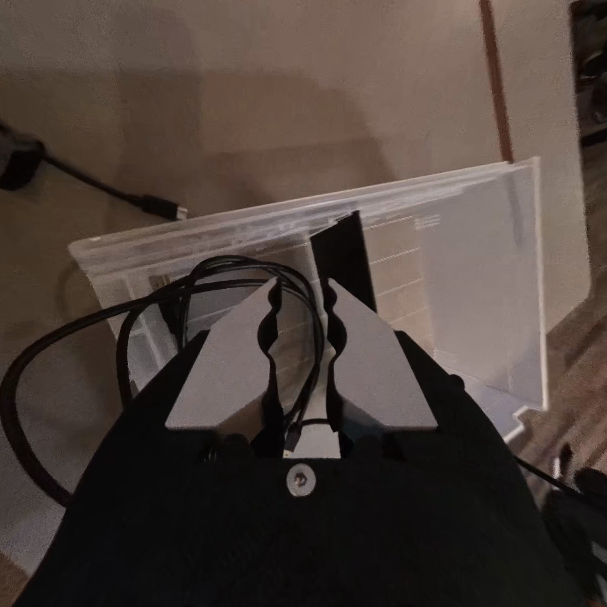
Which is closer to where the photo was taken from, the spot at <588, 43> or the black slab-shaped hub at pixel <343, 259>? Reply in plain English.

That would be the black slab-shaped hub at pixel <343, 259>.

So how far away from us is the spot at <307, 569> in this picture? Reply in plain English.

Maybe 1.6 in.

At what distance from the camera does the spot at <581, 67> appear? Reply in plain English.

Depth: 60.0 in.

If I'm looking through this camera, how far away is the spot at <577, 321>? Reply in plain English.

Somewhere near 73.9 in.

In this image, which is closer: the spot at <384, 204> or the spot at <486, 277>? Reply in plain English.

The spot at <384, 204> is nearer.

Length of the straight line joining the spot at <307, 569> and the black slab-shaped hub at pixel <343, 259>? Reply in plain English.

approx 6.6 in

